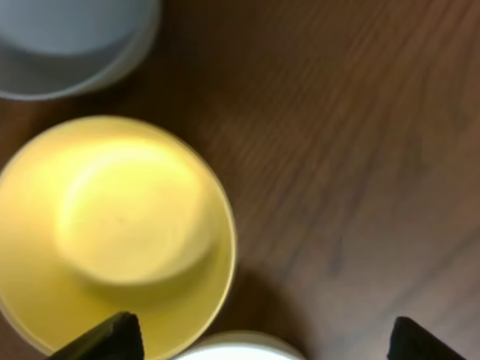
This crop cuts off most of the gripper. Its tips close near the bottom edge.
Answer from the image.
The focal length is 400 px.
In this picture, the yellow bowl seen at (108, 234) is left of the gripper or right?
left
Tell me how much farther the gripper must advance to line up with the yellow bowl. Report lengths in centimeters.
approximately 12.9 cm
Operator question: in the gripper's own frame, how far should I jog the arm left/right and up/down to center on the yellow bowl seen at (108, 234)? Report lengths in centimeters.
8.8 cm to the left, 4.2 cm down
